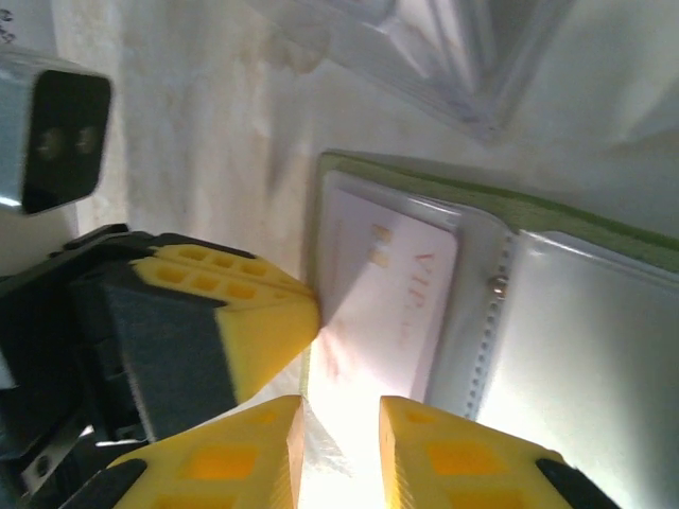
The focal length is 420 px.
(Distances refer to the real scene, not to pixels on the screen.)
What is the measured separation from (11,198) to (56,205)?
1.7cm

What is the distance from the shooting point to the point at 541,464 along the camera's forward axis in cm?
6.2

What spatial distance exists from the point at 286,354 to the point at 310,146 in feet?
0.252

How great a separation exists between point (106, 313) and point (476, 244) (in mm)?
113

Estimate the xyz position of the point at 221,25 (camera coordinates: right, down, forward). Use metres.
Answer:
(-0.056, -0.110, 0.195)

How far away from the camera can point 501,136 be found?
0.101 meters

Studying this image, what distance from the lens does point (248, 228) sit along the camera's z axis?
203 millimetres

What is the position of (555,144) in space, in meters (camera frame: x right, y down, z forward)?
(0.048, -0.025, 0.092)

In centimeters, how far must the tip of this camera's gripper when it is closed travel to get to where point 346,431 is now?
8.0

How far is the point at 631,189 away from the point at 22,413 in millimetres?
160

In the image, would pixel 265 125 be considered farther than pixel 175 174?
No

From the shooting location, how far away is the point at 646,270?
82mm

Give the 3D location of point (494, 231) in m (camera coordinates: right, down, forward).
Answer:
(0.039, -0.007, 0.106)

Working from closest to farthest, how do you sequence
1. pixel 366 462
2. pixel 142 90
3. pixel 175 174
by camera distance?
pixel 366 462 → pixel 175 174 → pixel 142 90

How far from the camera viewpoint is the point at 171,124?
0.853 feet

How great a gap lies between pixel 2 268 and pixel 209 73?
0.435 feet

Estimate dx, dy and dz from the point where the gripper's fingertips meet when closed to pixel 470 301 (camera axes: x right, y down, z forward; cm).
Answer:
(3.5, -2.4, 2.1)

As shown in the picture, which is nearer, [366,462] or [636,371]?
[636,371]

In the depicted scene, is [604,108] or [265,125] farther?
[265,125]

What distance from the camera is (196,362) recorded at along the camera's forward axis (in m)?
0.129

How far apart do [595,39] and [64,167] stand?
14.8 centimetres

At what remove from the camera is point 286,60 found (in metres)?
0.161

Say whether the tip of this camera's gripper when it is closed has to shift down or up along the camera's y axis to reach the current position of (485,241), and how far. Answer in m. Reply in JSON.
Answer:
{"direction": "up", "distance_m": 0.040}

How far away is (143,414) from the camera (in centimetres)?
13.5

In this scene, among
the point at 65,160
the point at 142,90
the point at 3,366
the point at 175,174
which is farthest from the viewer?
the point at 142,90

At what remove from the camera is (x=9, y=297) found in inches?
4.32

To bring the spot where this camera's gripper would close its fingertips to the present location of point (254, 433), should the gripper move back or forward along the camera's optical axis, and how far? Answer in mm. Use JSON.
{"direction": "back", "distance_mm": 21}
